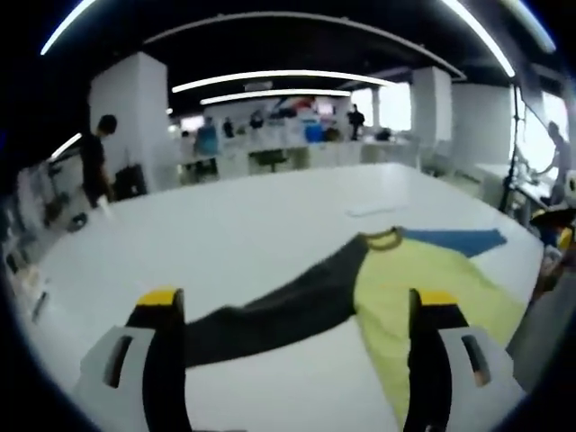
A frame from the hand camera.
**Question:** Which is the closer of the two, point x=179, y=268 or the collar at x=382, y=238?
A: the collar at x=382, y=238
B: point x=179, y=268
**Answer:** B

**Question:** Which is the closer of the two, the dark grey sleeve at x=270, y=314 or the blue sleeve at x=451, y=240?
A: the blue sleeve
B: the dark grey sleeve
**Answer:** B

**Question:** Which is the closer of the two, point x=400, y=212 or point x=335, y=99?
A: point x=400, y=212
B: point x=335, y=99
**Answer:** A

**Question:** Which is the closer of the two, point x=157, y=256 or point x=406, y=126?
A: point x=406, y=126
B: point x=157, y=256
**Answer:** B

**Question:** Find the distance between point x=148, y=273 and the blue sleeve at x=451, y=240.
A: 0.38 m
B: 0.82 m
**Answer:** B

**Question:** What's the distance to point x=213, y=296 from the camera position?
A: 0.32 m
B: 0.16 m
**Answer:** A

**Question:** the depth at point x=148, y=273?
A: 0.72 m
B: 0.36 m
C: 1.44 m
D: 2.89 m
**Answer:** B

